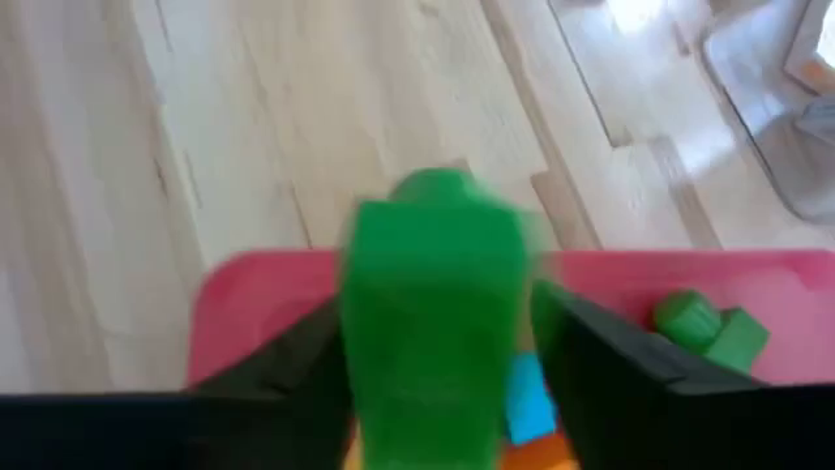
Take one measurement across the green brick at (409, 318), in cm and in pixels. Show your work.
Actual size ~ 3.3 cm
Opposite edges: (341, 318), (519, 318)
Size in pixels = 519 - 341 = 178 px
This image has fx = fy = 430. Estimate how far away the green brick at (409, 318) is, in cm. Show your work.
Distance from the camera = focal length * actual size / size in pixels = 430 * 3.3 / 178 = 8.0 cm
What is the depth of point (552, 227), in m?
0.233
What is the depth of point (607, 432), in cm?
7.1
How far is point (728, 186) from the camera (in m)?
0.265
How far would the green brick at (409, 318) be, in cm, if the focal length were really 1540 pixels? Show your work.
Distance from the camera = focal length * actual size / size in pixels = 1540 * 3.3 / 178 = 28.6 cm
